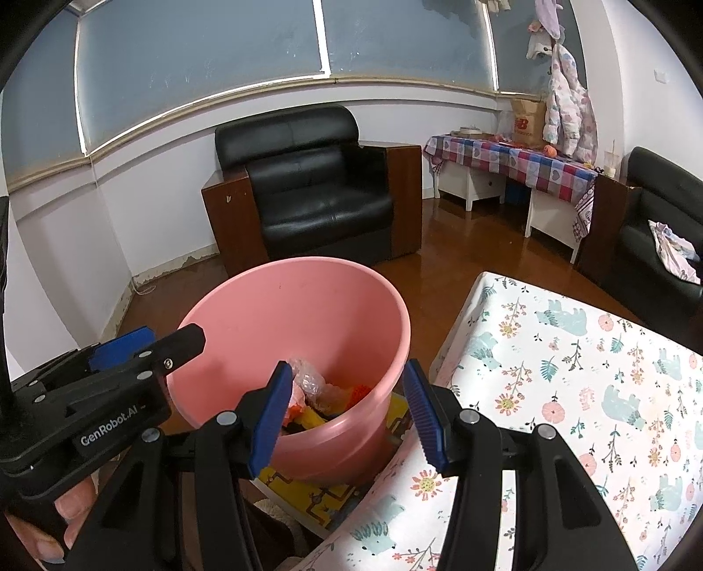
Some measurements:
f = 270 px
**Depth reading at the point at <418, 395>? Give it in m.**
0.096 meters

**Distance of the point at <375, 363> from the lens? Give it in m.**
0.320 meters

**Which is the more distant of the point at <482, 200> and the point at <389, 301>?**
the point at <482, 200>

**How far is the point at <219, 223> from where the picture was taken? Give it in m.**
0.880 meters

